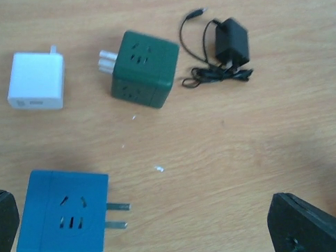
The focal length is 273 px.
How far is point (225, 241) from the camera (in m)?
0.258
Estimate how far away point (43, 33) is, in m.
0.321
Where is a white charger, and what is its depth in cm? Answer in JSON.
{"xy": [36, 80], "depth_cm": 26.5}
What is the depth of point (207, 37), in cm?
35.3
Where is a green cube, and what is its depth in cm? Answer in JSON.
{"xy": [144, 68], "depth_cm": 25.3}
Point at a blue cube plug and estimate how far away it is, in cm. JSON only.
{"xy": [64, 223], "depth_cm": 19.1}
